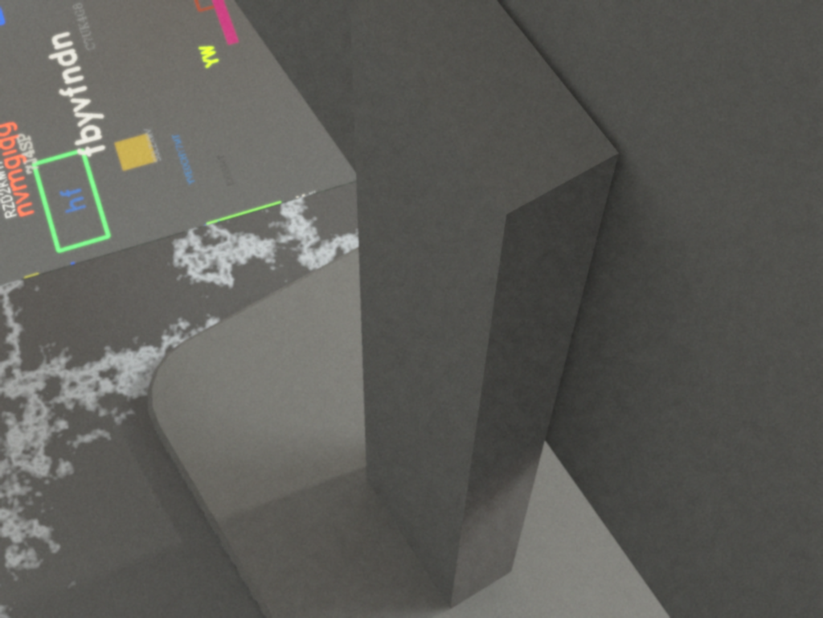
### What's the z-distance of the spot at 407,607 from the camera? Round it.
Around 0.52 m.

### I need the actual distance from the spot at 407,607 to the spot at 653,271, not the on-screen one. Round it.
Around 0.25 m.

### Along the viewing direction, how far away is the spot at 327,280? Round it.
Around 0.57 m.

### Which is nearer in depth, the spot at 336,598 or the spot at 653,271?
The spot at 653,271.

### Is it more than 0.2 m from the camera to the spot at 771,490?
Yep.

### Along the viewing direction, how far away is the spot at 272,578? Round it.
Around 0.52 m.

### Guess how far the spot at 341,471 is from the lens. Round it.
Around 0.54 m.

